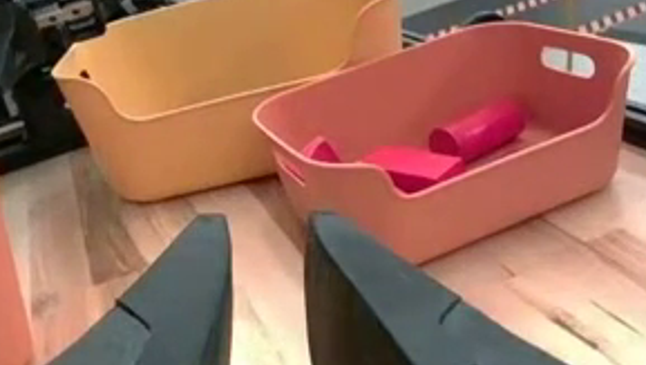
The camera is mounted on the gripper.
Let me know the depth of pixel (81, 144). (in cm) Reply in plain English. Pixel (81, 144) appears at a camera distance of 72.3 centimetres.
Need to know if pixel (367, 258) is further from the camera than pixel (513, 265). No.
Not the pixel distance, the real one: how far is pixel (526, 86) from pixel (387, 213), in cm? Reply in plain English. Going straight from pixel (526, 86) to pixel (387, 213) covers 18.3 centimetres.
How far away from the viewer does pixel (387, 213) sit, in cm? Reply in plain English. From where the picture was taken, pixel (387, 213) is about 41.3 centimetres away.
